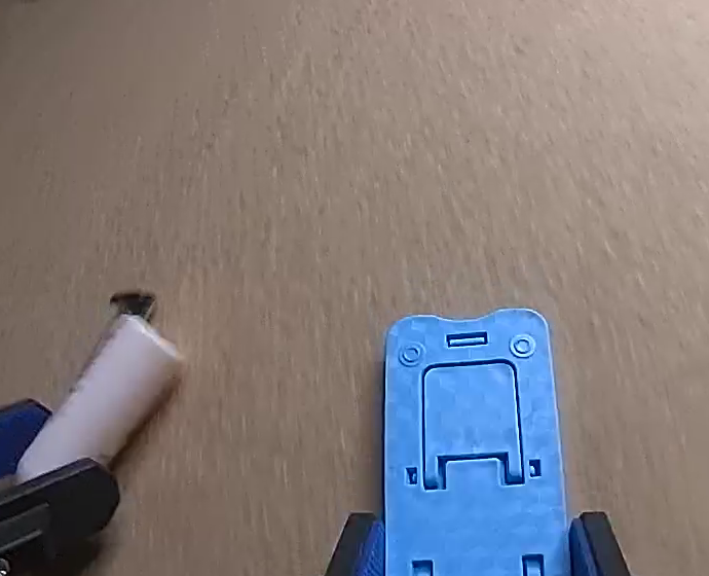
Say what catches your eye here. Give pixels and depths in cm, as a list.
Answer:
- blue stand [473,458]: 12.0 cm

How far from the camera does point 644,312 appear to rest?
0.133 meters

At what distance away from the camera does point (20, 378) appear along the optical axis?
0.628 ft

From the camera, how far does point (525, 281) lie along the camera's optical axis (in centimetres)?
14.7

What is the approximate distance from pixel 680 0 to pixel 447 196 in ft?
0.357

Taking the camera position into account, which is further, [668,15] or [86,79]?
[86,79]

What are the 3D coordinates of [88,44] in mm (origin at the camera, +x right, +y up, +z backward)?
(-134, 120, -278)

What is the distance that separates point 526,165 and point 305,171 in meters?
0.064

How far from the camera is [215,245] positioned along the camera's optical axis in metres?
0.184

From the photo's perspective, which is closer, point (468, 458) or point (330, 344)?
point (468, 458)

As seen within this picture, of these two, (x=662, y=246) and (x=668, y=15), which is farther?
(x=668, y=15)

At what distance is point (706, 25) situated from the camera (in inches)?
6.58

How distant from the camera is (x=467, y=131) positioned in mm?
173

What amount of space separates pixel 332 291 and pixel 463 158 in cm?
5.0

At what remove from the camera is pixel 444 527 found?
11.3cm

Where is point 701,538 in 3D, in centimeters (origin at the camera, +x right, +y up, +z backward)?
(6.9, -5.0, -10.7)

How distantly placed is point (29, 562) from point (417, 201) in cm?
13.0

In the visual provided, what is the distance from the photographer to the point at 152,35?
25.7 centimetres
